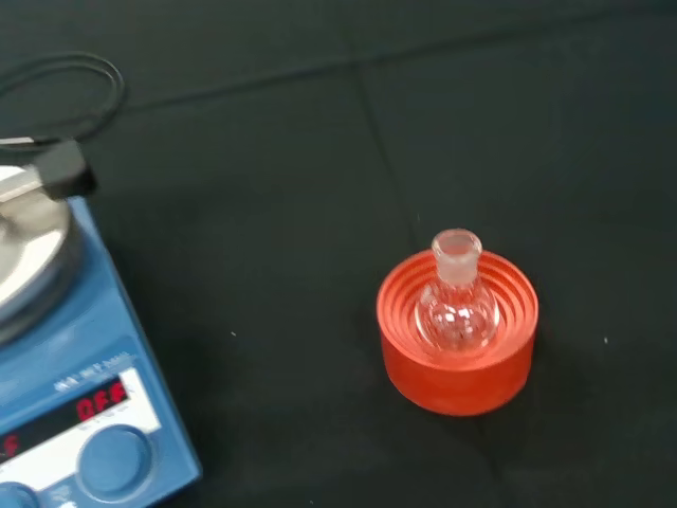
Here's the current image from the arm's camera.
Tell me how far into the scene pixel (202, 163) sits, measured from the camera. (Unit: centimeters)
=> about 57.4 cm
does the camera sit more than 66 cm from pixel (432, 475)
(yes/no)
=> no
Point to the round-bottom flask, then give the depth in centimeters.
=> (456, 305), 37.4 cm
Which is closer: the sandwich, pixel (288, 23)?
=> I don't see any sandwich in this image.
At what distance from the camera does the red ribbed stand appear in centimeters?
=> about 36.9 cm
